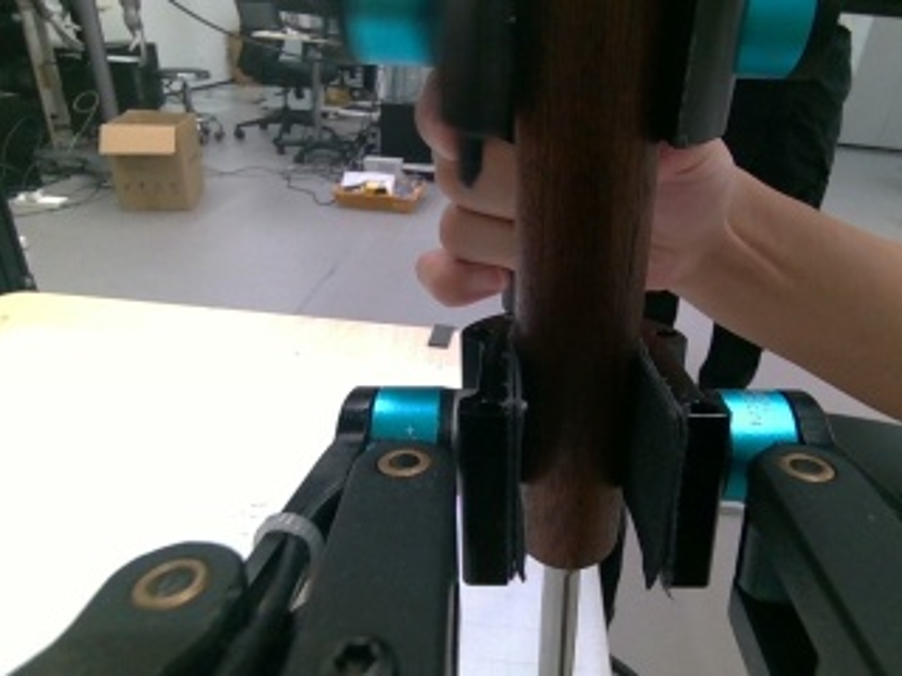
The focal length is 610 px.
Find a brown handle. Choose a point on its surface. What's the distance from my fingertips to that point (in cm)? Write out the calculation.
Where the fingertips would meet: pixel (559, 378), depth ≈ 11.4 cm
Brown handle: pixel (587, 150), depth ≈ 7.1 cm
Forward = object depth − fingertip depth = 7.1 − 11.4 = -4.3 cm
Right of the fingertips ≈ 0.0 cm
Down from the fingertips ≈ -2.9 cm
Straight-line distance = √(forward² + right² + down²) = √((-4.3)² + 0.0² + (-2.9)²) = 5.2 cm
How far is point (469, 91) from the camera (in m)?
0.077
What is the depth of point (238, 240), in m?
2.414
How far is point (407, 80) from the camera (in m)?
3.447
